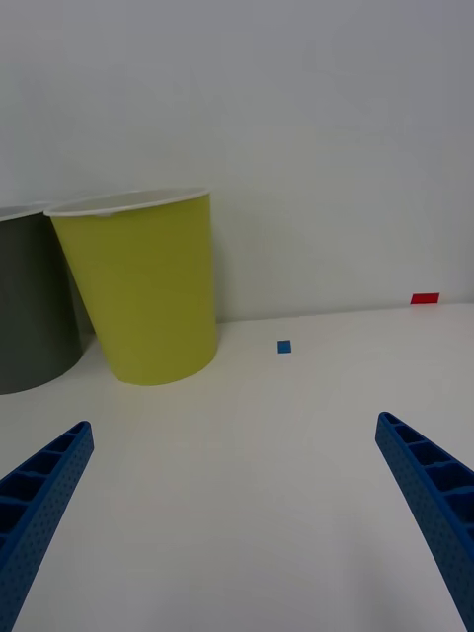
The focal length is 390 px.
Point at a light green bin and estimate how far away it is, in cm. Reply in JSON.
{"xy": [143, 290], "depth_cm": 46.4}
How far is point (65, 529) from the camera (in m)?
0.337
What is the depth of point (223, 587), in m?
0.268
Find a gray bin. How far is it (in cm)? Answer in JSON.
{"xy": [30, 301], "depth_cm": 53.0}
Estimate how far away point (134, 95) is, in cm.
54.2
